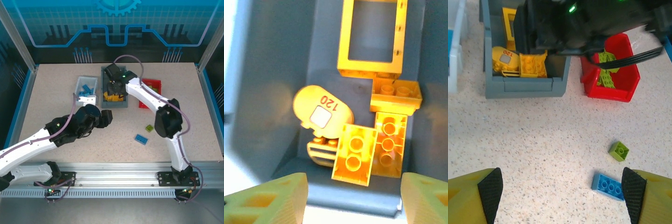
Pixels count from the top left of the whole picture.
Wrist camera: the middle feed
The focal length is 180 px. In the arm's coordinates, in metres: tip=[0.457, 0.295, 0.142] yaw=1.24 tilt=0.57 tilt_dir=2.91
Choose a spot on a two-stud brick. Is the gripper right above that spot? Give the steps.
Two-stud brick: pixel (355, 154)
Going straight down, the gripper lands at: (358, 162)
Gap right in the picture ≈ -0.003 m
Gap up in the picture ≈ 0.008 m
Picture right, in the arm's axes = (cos(yaw), sin(yaw)) = (cos(1.24), sin(1.24)) = (0.325, 0.946)
Picture up, in the arm's axes = (-sin(yaw), cos(yaw)) = (-0.946, 0.325)
Move = gap right × picture right + gap up × picture up = -0.003 × (0.325, 0.946) + 0.008 × (-0.946, 0.325) = (-0.009, 0.000) m
New position = tip + move = (0.457, 0.295) + (-0.009, 0.000) = (0.448, 0.295) m
Length of the move = √((-0.009)² + 0.000²) = 0.009 m
Lined up (within 0.02 m)? 0.009 < 0.02, so yes
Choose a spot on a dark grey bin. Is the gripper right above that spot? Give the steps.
Dark grey bin: pixel (266, 93)
Going straight down, the gripper lands at: (358, 162)
Gap right in the picture ≈ -0.066 m
Gap up in the picture ≈ 0.054 m
Picture right, in the arm's axes = (cos(yaw), sin(yaw)) = (cos(1.24), sin(1.24)) = (0.325, 0.946)
Picture up, in the arm's axes = (-sin(yaw), cos(yaw)) = (-0.946, 0.325)
Move = gap right × picture right + gap up × picture up = -0.066 × (0.325, 0.946) + 0.054 × (-0.946, 0.325) = (-0.073, -0.045) m
New position = tip + move = (0.457, 0.295) + (-0.073, -0.045) = (0.384, 0.250) m
Length of the move = √((-0.073)² + (-0.045)²) = 0.086 m
Lined up (within 0.02 m)? 0.086 ≥ 0.02, so no
